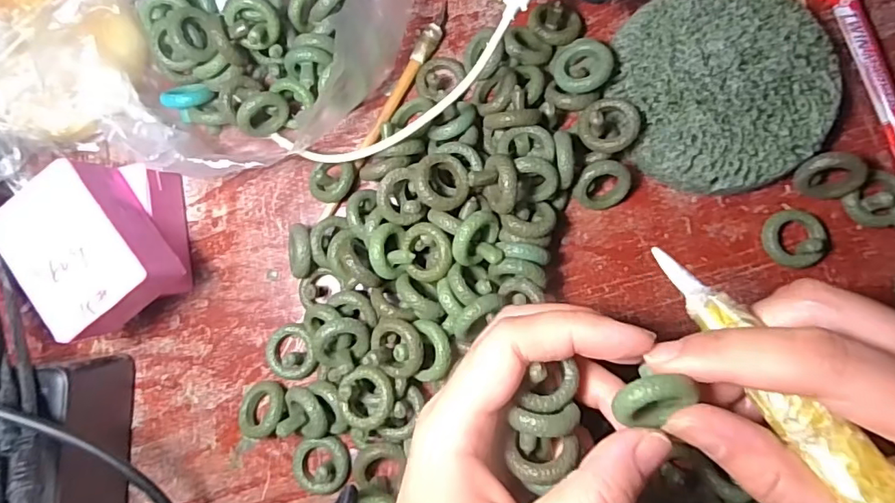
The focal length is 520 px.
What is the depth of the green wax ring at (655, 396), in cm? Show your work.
Edge pixels: (618, 423), (687, 377)
True size: about 2.7 cm
Size in pixels = sqrt((687 - 618)^2 + (423 - 377)^2) = 83 px
Depth = focal length * true size / size in pixels = 520 * 2.7 / 83 = 16.9 cm
